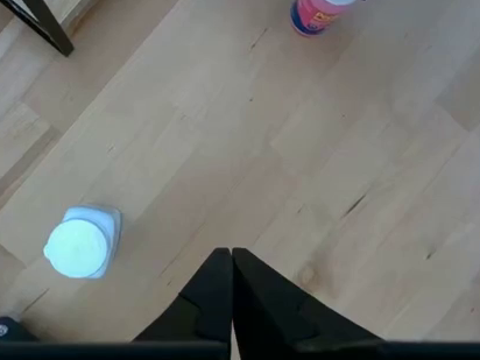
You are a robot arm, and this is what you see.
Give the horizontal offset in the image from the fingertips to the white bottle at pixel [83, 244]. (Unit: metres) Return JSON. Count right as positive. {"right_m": -0.083}
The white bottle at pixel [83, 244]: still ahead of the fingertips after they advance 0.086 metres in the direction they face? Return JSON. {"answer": true}
